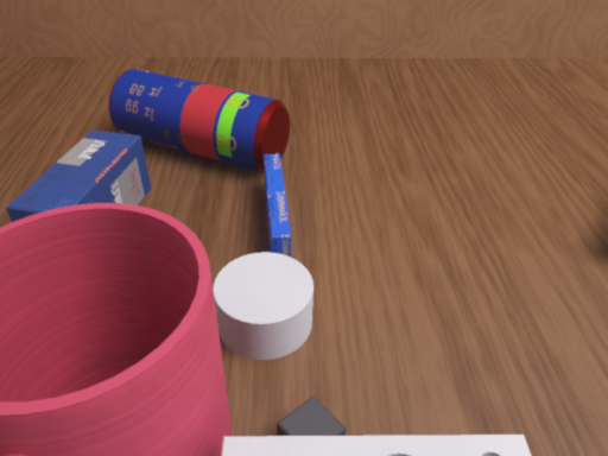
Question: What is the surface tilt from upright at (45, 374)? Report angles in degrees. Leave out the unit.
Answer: 0

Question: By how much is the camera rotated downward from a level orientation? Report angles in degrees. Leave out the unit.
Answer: 39

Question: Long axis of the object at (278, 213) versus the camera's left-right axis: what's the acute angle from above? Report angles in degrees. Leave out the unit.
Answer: 84

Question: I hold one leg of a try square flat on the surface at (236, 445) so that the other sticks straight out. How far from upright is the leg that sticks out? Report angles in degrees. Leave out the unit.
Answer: 0

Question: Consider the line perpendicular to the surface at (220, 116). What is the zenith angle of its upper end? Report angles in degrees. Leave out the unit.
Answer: 48

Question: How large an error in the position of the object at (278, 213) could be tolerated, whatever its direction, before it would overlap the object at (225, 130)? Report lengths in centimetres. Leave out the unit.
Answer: 0.7

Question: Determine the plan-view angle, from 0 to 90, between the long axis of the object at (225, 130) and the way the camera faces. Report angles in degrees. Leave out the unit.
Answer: 66

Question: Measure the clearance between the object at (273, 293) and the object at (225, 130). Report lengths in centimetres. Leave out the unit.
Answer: 10.5

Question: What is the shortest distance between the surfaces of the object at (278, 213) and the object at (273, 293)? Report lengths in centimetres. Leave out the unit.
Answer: 1.1

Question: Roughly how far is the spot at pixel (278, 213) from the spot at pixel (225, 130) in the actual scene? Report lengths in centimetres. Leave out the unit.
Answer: 9.3

